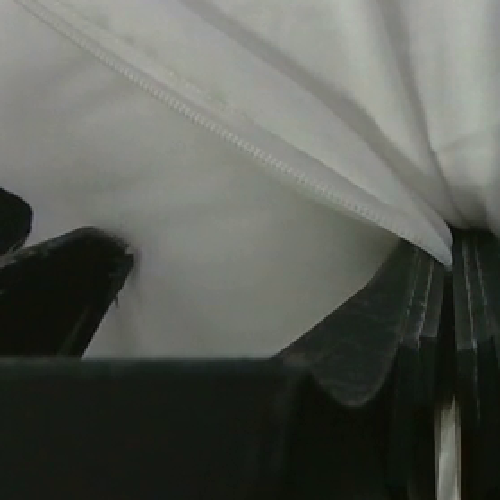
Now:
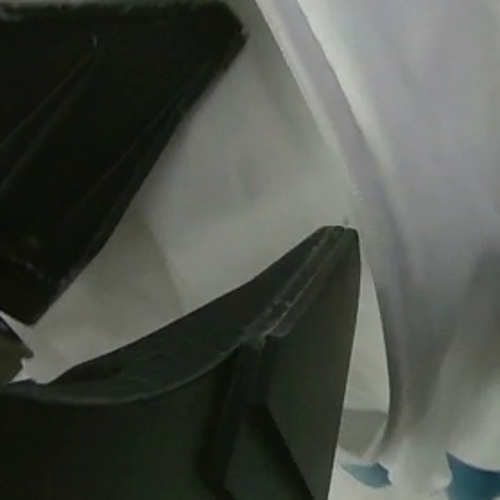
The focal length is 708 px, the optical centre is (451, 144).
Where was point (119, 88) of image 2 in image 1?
moved
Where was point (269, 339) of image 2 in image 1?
on the gripper
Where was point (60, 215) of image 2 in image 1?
moved
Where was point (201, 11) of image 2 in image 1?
moved
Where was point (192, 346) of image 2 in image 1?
on the gripper
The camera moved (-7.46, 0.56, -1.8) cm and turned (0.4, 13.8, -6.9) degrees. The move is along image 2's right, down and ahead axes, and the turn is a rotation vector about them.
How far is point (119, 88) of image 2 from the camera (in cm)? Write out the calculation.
Match in image 1: it moved, so can't triangulate
Depth ≈ 15.5 cm
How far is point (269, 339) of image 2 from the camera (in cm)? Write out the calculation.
Match in image 1: it moves with the camera, so can't triangulate
Depth ≈ 8.5 cm
